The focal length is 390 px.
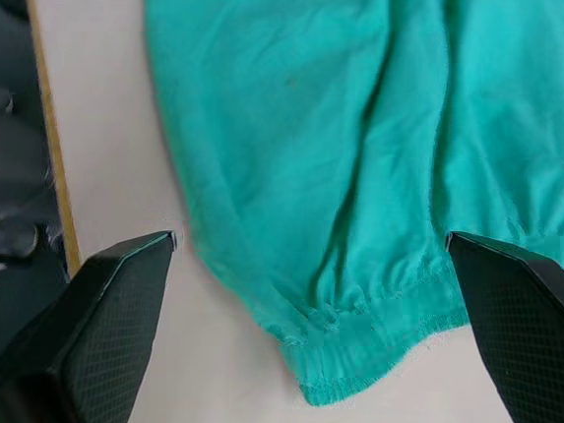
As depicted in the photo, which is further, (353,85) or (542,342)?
(353,85)

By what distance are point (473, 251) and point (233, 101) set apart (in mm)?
121

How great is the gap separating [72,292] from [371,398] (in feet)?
0.39

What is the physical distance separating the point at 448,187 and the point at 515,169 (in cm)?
3.5

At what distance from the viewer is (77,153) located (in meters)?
0.17

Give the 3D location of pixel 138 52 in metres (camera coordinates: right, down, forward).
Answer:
(-0.069, -0.076, 0.183)

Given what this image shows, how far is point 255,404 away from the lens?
0.460ft

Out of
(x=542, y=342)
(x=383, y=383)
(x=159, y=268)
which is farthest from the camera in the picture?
(x=383, y=383)

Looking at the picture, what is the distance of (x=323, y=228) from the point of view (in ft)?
0.50

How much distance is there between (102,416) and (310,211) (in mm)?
103

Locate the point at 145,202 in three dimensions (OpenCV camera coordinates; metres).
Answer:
(-0.057, -0.004, 0.161)

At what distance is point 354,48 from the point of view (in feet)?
0.59

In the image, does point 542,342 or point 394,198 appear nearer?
point 542,342

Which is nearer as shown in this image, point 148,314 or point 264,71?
point 148,314

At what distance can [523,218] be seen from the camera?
15.8 centimetres

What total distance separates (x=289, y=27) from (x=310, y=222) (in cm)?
9.7

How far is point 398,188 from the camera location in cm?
15.7

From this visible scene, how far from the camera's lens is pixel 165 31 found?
0.599 feet

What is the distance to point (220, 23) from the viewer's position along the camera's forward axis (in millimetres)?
184

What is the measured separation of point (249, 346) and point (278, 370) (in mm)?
14

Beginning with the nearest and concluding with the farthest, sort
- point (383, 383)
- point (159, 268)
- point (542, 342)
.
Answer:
point (542, 342), point (159, 268), point (383, 383)

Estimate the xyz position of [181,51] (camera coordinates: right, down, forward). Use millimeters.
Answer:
(-47, -75, 179)

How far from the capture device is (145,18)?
7.40 inches
